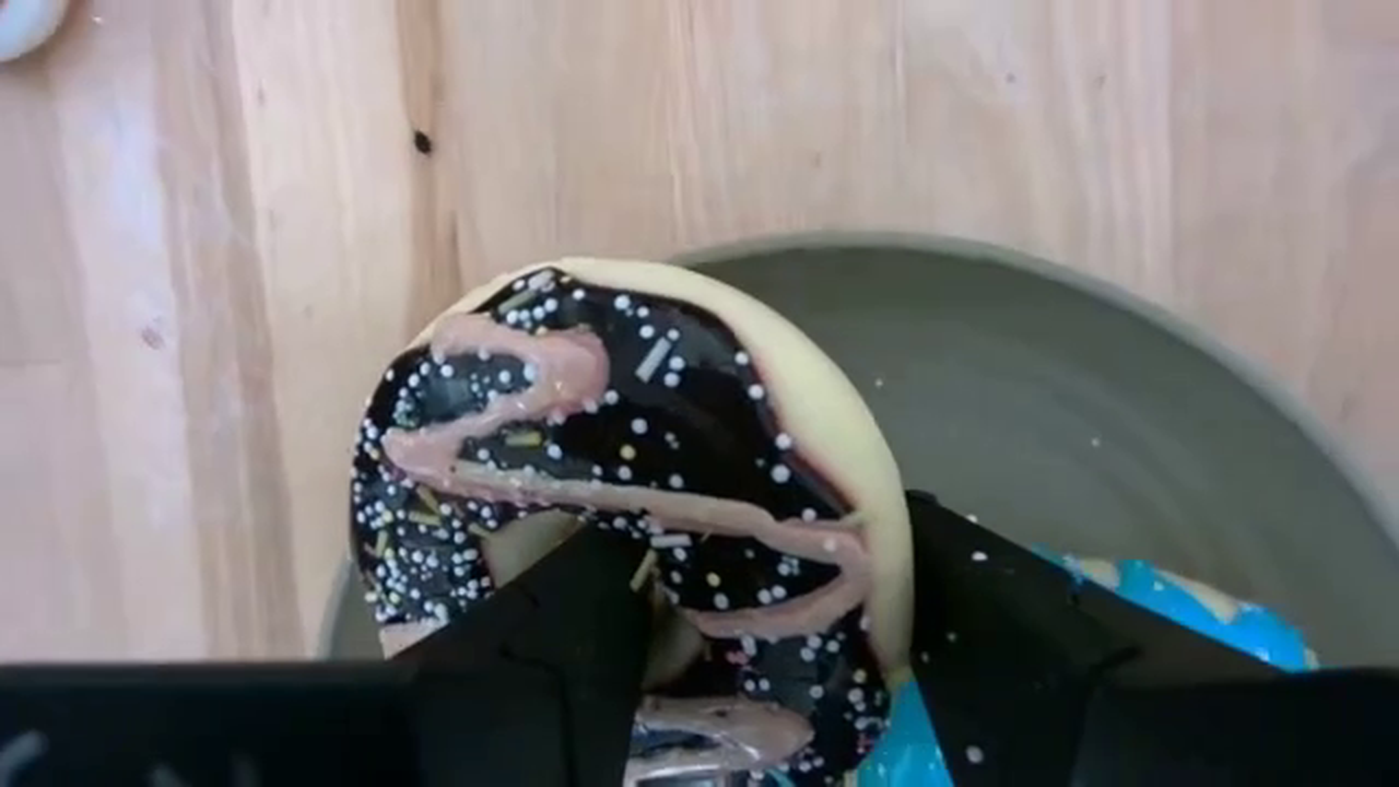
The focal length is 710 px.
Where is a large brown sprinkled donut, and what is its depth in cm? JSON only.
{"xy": [608, 394], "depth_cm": 8.1}
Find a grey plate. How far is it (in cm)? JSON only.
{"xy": [1080, 425], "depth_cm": 12.8}
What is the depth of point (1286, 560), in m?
0.129
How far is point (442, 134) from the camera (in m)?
0.143
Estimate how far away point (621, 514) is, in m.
0.082
